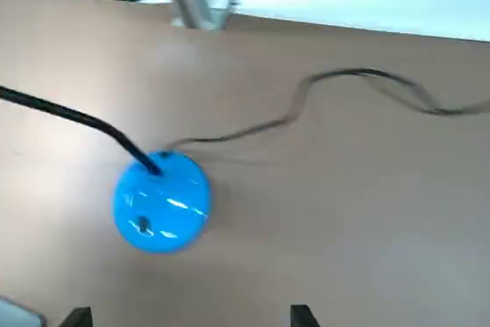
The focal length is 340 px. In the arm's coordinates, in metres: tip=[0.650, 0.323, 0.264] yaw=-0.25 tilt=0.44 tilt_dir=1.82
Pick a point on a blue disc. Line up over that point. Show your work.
Blue disc: at (161, 210)
Spot straight below the gripper: (254, 292)
Gap right in the picture: about -0.110 m
Gap up in the picture: about 0.098 m
Picture right, in the arm's axes = (cos(yaw), sin(yaw)) = (cos(-0.25), sin(-0.25)) = (0.969, -0.247)
Picture up, in the arm's axes = (-sin(yaw), cos(yaw)) = (0.247, 0.969)
Move = gap right * picture right + gap up * picture up = -0.110 * (0.969, -0.247) + 0.098 * (0.247, 0.969) = (-0.082, 0.122) m
Goal = tip + move = (0.650, 0.323) + (-0.082, 0.122) = (0.568, 0.445) m
Distance to move = sqrt((-0.082)^2 + 0.122^2) = 0.147 m
Lined up to begin with (within 0.02 m)? 0.147 >= 0.02, so no
